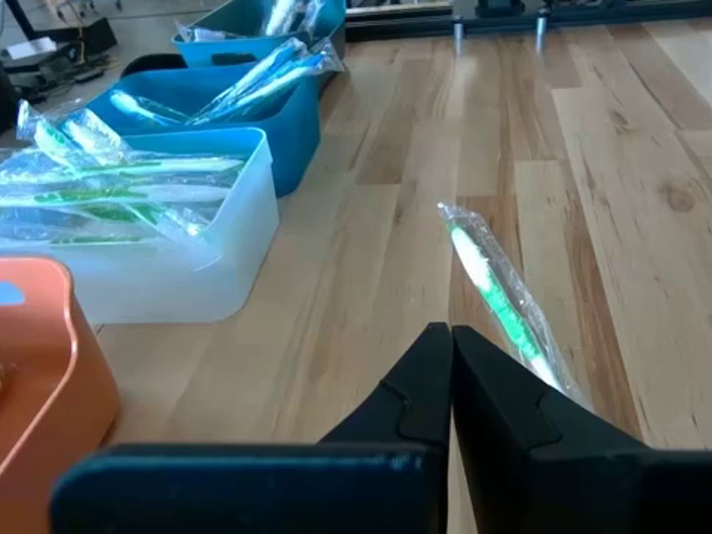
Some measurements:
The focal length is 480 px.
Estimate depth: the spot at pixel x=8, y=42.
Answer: 4.28 m
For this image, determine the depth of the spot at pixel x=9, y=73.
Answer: 3.71 m
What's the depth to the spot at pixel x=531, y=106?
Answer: 0.46 m
